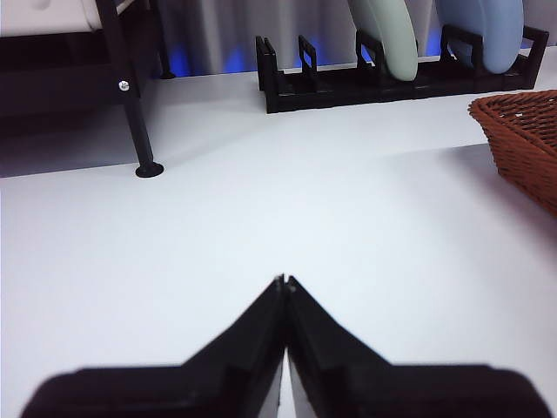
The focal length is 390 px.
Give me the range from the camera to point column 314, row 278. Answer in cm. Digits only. 27.5
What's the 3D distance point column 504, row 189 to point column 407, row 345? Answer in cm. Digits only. 20.9
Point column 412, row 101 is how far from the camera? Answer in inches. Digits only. 22.1
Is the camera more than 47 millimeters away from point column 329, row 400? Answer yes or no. Yes.
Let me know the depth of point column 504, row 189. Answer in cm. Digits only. 36.0
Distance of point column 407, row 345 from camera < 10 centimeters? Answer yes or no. No.
